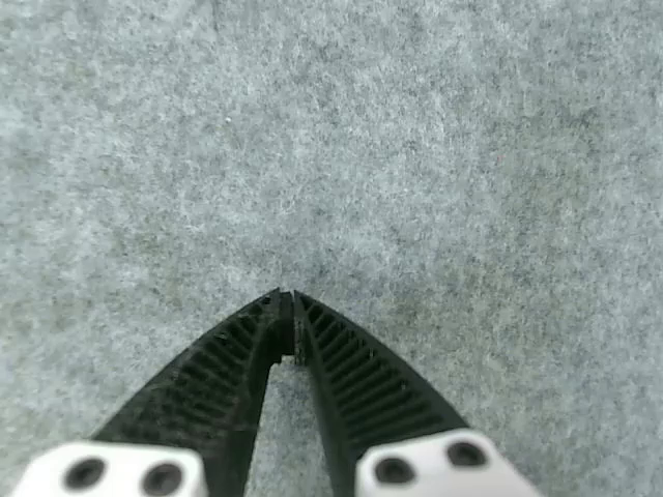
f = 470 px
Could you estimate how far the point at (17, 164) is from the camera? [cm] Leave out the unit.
14.2
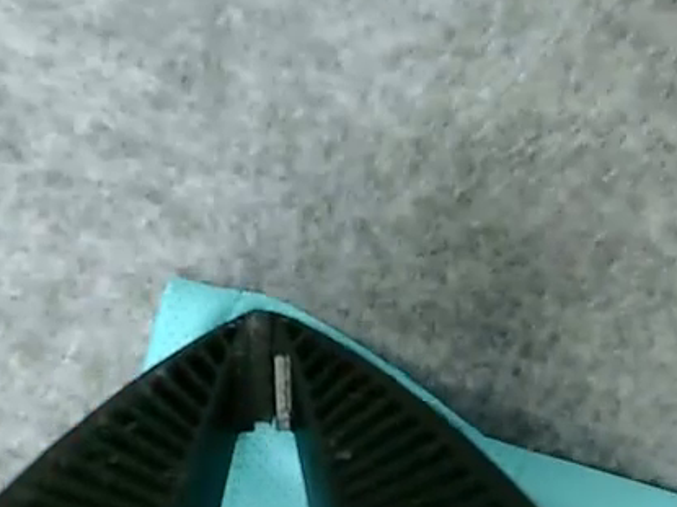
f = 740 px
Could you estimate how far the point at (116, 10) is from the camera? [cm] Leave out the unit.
11.7
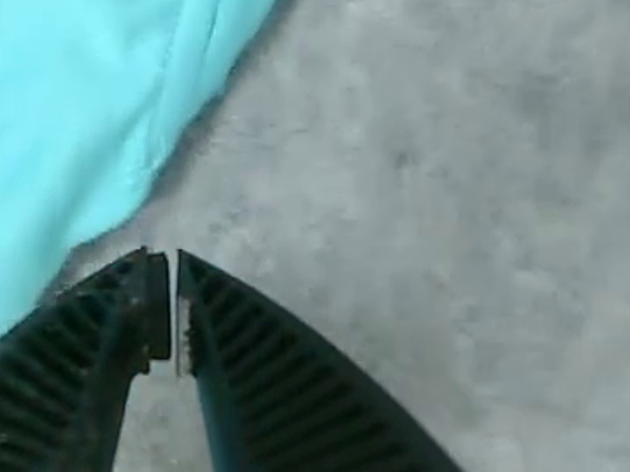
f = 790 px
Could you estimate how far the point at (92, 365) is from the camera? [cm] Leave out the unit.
10.5
